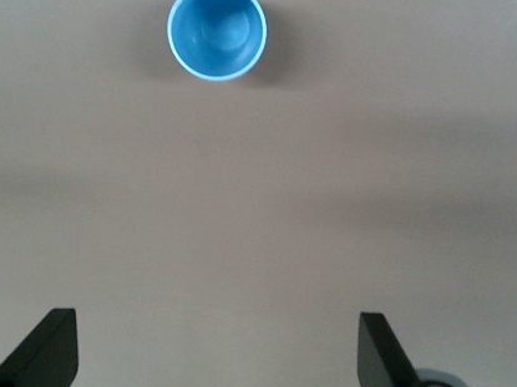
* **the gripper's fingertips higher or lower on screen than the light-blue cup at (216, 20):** lower
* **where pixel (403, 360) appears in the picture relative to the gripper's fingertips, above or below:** below
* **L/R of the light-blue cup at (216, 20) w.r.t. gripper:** left
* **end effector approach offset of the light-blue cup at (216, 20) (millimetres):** 323
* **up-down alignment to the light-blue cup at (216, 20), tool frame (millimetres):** up by 145
